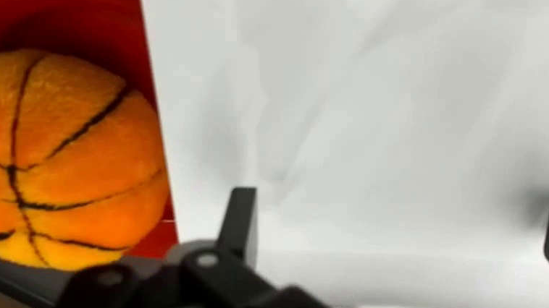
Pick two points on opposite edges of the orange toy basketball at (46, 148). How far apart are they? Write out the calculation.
Real size ≈ 12.9 cm
Edge pixels: (32, 50), (64, 269)
Apparent size = sqrt((64 - 32)^2 + (269 - 50)^2) = 221 px
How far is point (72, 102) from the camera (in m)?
0.288
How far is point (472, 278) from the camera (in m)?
0.174
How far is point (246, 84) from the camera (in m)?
0.151
